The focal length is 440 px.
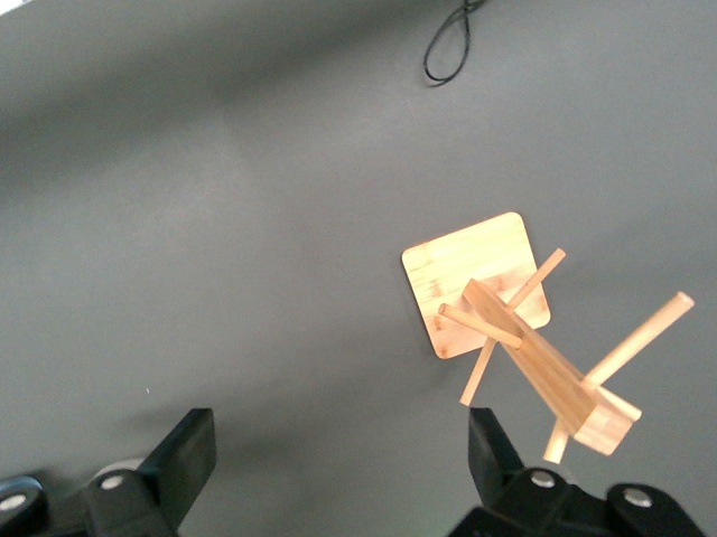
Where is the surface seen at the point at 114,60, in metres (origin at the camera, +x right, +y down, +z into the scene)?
(-0.303, -0.258, 0.527)

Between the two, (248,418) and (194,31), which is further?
(248,418)

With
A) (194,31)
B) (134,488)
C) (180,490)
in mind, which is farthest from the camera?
(194,31)

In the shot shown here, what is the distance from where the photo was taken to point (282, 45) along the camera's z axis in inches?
20.53

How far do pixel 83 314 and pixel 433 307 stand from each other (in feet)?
1.570

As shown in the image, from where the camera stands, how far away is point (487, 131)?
538 mm

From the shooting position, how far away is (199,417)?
151 mm

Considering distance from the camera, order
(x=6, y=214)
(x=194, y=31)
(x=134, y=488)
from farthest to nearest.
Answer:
(x=6, y=214) → (x=194, y=31) → (x=134, y=488)

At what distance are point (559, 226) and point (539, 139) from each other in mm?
115

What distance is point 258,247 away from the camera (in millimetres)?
571

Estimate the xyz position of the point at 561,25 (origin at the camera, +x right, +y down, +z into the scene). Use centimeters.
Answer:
(23.9, -29.3, 51.3)

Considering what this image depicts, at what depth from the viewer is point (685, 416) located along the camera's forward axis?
2.006 ft

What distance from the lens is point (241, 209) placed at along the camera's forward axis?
561 millimetres

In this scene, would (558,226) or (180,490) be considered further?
(558,226)

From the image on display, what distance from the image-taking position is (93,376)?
612 mm

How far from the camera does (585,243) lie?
56.4 cm

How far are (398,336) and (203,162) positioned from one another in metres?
0.342

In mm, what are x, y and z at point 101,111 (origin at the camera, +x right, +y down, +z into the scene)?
(-327, -200, 539)

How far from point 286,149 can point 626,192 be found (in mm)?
438

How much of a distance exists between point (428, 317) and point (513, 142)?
24.7cm

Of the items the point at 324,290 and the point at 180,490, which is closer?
the point at 180,490

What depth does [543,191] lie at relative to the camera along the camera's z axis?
1.810 feet

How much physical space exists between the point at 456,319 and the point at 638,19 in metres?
0.456
